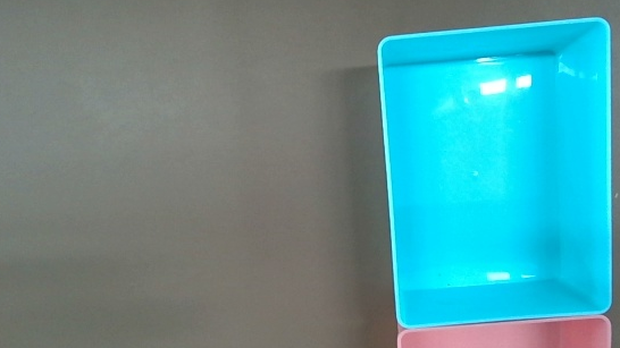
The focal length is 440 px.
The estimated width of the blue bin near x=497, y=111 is 25.1cm.
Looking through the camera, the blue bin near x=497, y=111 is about 56.3cm away.
